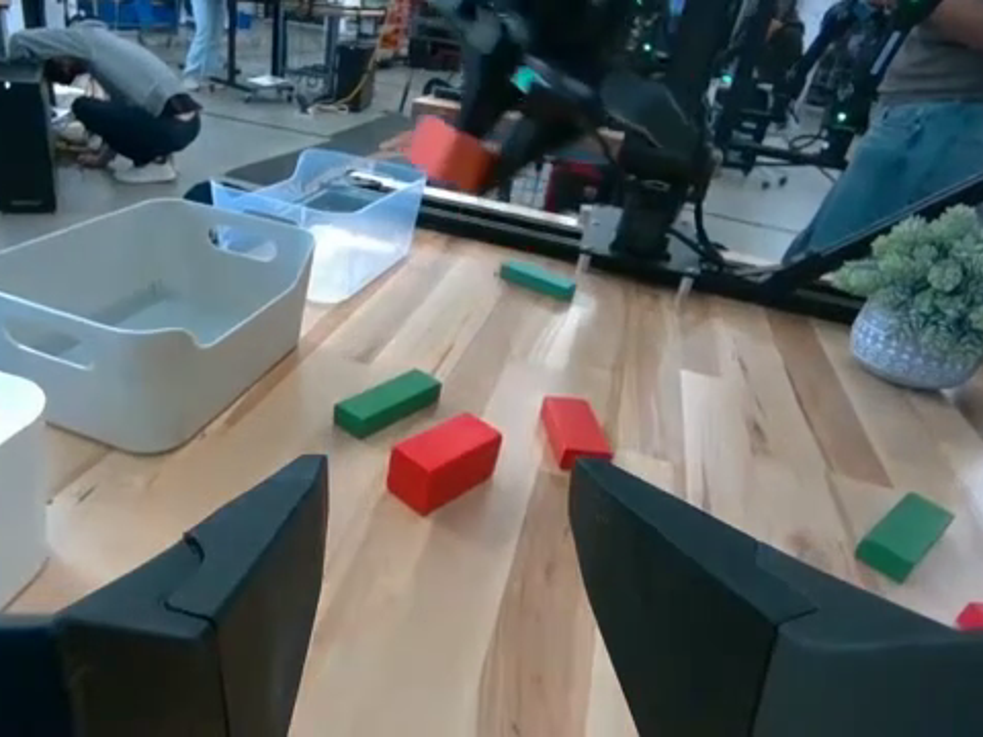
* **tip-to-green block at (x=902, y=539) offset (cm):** right: 26, down: 15, forward: 21
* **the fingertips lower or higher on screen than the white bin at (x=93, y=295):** lower
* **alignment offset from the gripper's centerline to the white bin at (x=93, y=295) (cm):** left: 22, down: 5
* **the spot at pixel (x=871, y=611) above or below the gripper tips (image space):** below
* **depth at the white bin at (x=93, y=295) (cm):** 45
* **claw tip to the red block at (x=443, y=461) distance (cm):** 24
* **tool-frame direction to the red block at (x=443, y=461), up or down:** down
